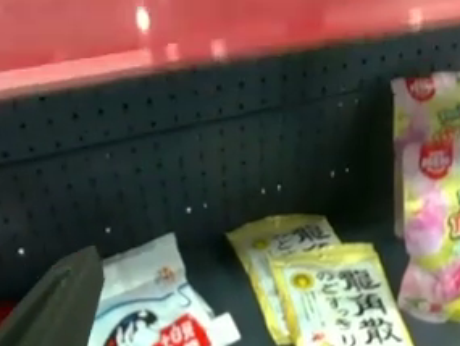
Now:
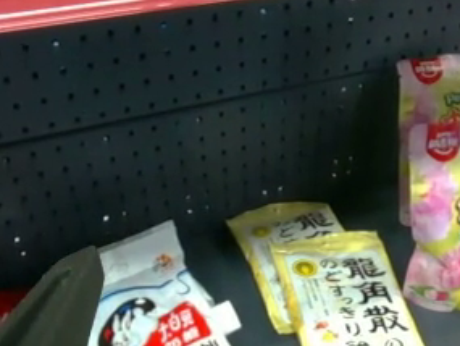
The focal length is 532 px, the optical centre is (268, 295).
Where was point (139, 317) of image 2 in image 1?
[142, 329]
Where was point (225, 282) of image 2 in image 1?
[224, 294]
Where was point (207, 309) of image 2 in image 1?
[207, 321]
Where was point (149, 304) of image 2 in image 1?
[151, 317]
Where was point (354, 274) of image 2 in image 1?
[350, 286]
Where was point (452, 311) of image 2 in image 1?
[446, 322]
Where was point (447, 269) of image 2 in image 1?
[441, 282]
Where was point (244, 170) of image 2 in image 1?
[243, 184]
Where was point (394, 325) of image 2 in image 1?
[389, 337]
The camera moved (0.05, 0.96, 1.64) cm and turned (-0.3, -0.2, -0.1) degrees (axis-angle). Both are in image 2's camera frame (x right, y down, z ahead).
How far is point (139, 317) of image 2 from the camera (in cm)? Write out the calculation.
In image 1: (142, 329)
Lens distortion: small
Without the rotation = (142, 329) rotated by (0.3, 0.2, 0.1) degrees = (144, 326)
Disparity in y = 326 - 317 = 9 px, too small to triangulate
Estimated depth ~ 50.8 cm
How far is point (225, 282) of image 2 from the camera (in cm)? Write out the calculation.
In image 1: (224, 294)
Lens distortion: small
Without the rotation = (224, 294) rotated by (0.3, 0.2, 0.1) degrees = (226, 291)
Disparity in y = 291 - 282 = 9 px, too small to triangulate
Estimated depth ~ 59.9 cm
